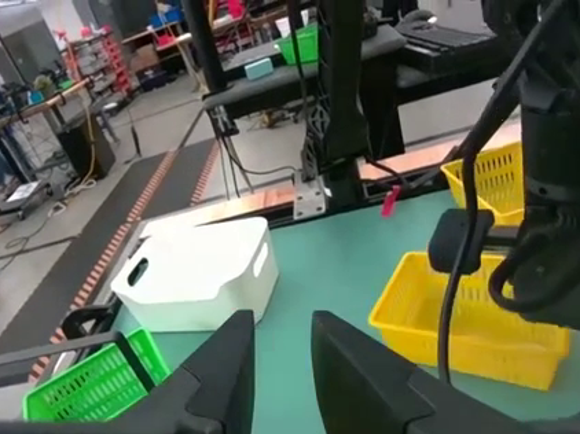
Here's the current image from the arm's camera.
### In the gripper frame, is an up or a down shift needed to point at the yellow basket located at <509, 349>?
Move the gripper down.

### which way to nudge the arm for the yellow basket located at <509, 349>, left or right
Right!

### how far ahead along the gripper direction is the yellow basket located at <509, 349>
21.2 cm ahead.

